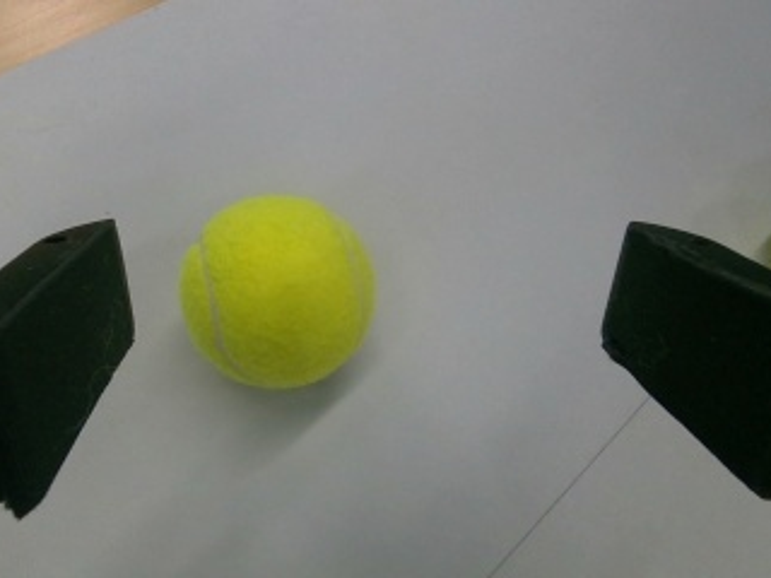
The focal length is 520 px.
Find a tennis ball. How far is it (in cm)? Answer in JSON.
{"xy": [275, 278], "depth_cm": 15.3}
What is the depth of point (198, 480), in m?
0.186
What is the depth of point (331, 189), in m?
0.241
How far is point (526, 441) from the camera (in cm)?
20.7
